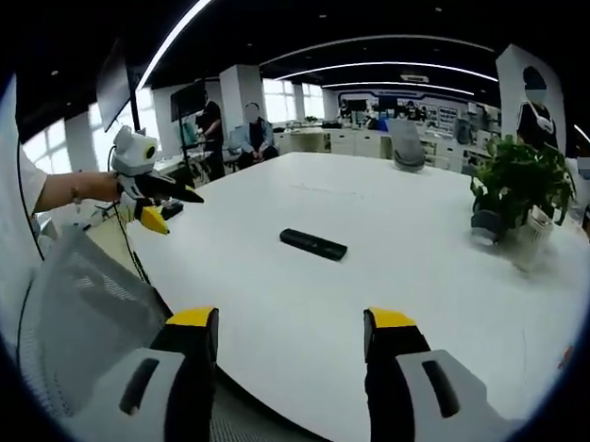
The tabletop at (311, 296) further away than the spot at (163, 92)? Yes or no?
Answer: No
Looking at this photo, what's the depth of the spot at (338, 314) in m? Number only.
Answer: 0.26
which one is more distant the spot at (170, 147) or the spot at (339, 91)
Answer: spot at (339, 91)
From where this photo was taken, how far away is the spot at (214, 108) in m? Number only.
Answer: 2.38
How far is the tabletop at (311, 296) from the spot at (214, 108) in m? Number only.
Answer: 2.97
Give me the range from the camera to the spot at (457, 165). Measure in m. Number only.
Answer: 1.79
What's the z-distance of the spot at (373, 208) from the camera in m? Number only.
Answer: 0.52
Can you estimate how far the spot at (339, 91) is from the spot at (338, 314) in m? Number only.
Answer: 6.54
